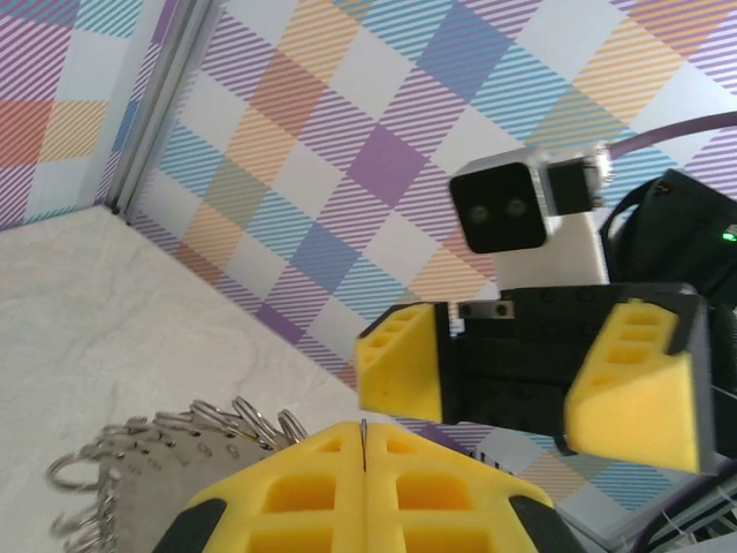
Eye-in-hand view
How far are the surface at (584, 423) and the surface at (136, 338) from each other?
approx. 0.544 m

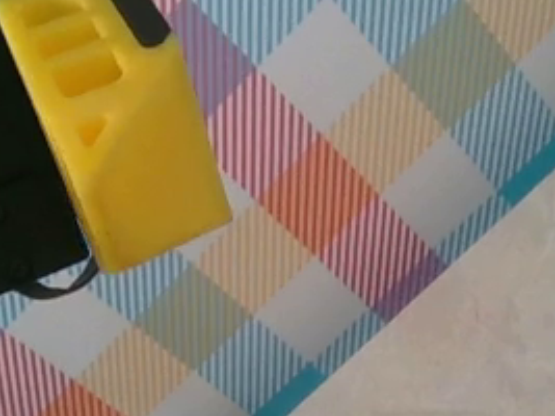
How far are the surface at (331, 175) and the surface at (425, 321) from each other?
approx. 0.164 m

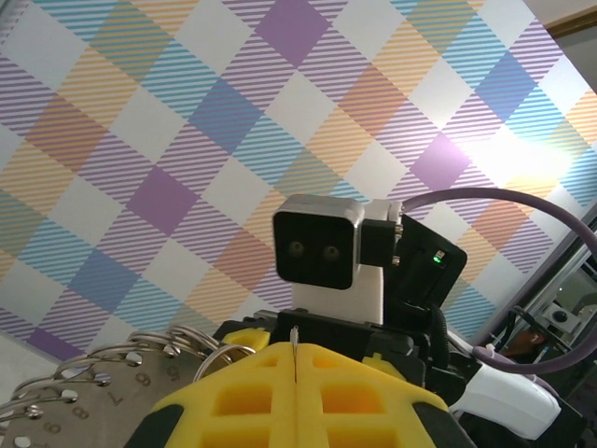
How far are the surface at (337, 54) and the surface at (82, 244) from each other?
approx. 0.527 m

